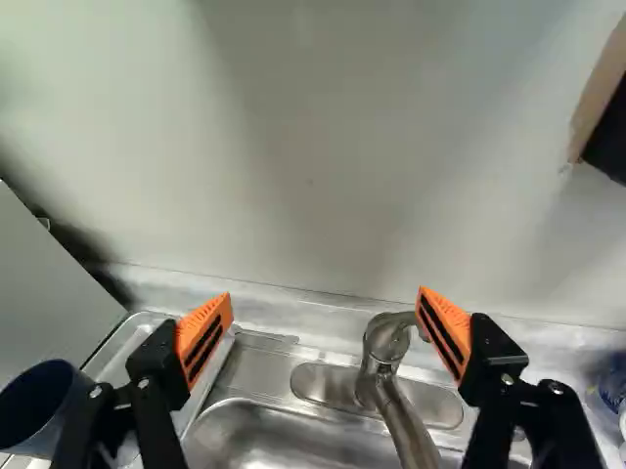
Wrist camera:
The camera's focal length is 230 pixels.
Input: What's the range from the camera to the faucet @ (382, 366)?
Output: around 10.1 inches
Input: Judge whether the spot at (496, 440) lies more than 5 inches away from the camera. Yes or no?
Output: no
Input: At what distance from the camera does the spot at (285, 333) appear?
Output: around 17.5 inches
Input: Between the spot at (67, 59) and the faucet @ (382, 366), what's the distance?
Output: around 18.4 inches
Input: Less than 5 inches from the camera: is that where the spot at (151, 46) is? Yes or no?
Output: no
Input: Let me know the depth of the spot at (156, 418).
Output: around 3.5 inches
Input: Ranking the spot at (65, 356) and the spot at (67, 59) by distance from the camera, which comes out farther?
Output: the spot at (65, 356)
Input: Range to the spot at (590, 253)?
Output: around 10.0 inches
